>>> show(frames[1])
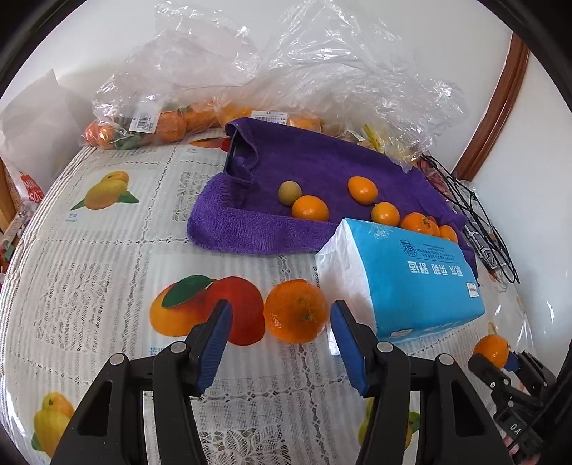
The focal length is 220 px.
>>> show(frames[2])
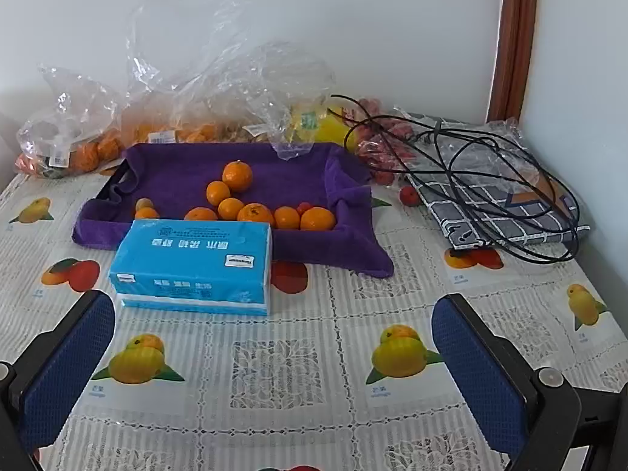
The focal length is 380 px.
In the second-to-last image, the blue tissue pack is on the right.
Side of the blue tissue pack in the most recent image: left.
